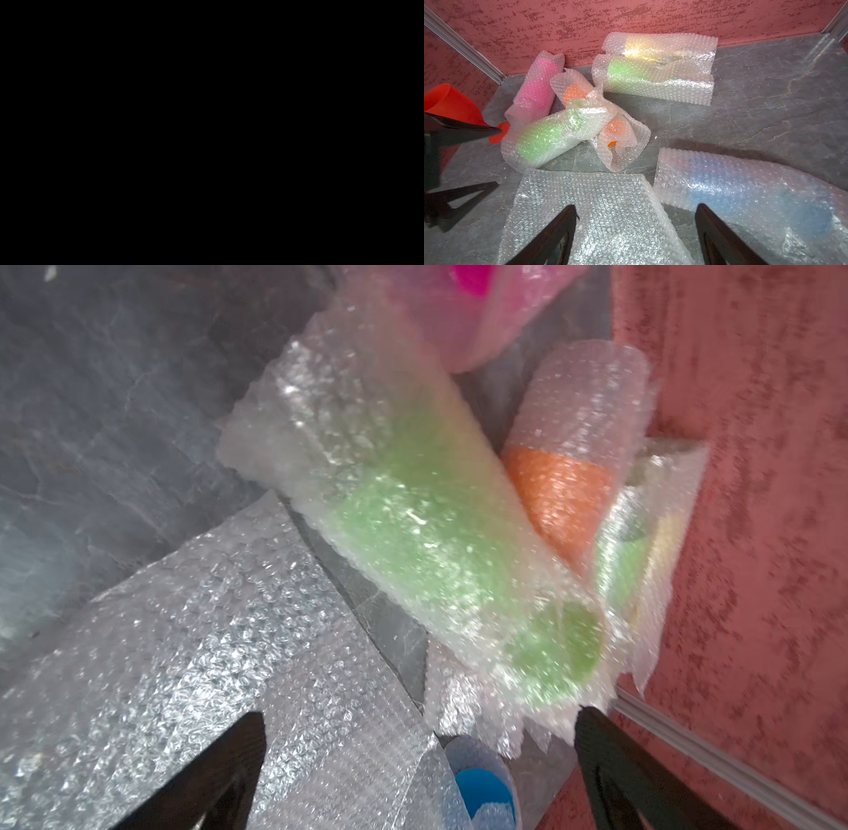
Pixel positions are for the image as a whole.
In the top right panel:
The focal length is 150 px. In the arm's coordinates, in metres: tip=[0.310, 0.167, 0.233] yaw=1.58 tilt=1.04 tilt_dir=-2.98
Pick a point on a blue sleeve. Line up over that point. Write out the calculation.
Blue sleeve: pixel (745, 183)
Going straight down, the gripper lands at: (663, 224)
Offset right in the image ≈ 0.122 m
Offset up in the image ≈ 0.045 m
Image right, in the arm's axes = (cos(yaw), sin(yaw)) = (cos(1.58), sin(1.58)) = (-0.009, 1.000)
Image up, in the arm's axes = (-sin(yaw), cos(yaw)) = (-1.000, -0.009)
Move = offset right * image right + offset up * image up = 0.122 * (-0.009, 1.000) + 0.045 * (-1.000, -0.009) = (-0.046, 0.122) m
New position = tip + move = (0.310, 0.167) + (-0.046, 0.122) = (0.264, 0.289) m
Distance to move = sqrt((-0.046)^2 + 0.122^2) = 0.130 m
Lined up before moving (within 0.02 m)? 0.130 >= 0.02, so no
